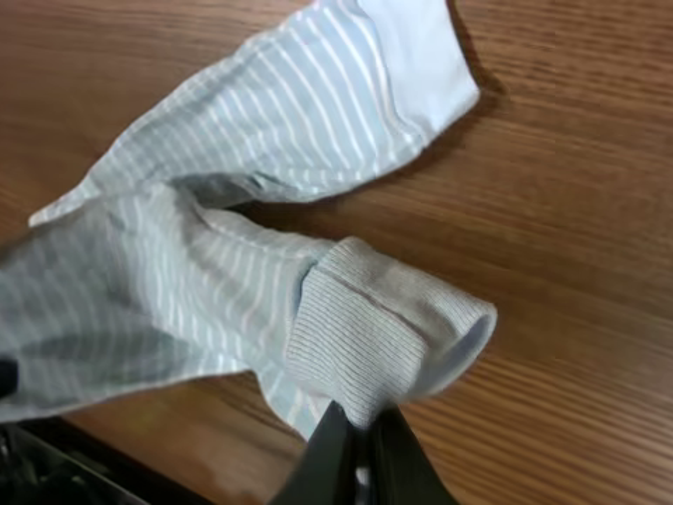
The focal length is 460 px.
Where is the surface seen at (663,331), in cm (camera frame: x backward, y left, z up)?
(-18.5, -14.1, -3.4)

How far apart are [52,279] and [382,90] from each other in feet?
0.597

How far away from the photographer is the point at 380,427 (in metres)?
0.076

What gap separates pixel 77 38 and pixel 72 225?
0.130 meters

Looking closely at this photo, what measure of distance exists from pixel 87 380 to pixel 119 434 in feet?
0.655

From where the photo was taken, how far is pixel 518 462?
0.780 feet

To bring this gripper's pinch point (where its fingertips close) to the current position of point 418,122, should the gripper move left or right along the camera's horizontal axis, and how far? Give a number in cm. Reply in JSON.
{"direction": "right", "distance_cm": 2.8}

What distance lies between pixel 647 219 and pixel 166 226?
0.206 m

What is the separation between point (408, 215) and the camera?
0.222 metres

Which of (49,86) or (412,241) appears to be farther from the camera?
(49,86)

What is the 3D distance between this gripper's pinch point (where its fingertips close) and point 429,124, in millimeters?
133

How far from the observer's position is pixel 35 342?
0.766 ft

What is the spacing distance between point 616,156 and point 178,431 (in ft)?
1.165

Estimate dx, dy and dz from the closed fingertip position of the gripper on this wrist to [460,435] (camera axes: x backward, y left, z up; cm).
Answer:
(-15.4, -6.2, -6.8)

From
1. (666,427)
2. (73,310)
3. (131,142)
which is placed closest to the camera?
(666,427)

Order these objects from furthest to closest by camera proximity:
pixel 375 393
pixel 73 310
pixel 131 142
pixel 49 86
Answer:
pixel 49 86 → pixel 131 142 → pixel 73 310 → pixel 375 393

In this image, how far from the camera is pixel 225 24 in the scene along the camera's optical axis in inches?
9.27

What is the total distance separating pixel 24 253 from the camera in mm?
233

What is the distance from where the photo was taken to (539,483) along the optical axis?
0.774ft

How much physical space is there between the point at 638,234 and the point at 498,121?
0.246ft

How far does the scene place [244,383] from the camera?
0.315 metres

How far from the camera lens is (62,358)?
9.36 inches

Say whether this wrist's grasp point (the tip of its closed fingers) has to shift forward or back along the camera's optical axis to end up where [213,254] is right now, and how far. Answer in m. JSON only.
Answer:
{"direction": "forward", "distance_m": 0.106}

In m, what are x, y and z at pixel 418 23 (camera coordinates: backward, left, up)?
(-0.185, -0.034, 0.095)

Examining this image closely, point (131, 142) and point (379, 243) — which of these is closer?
point (379, 243)

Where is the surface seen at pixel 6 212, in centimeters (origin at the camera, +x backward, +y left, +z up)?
(-37.6, 25.9, 3.2)

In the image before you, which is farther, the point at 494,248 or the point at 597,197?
the point at 494,248
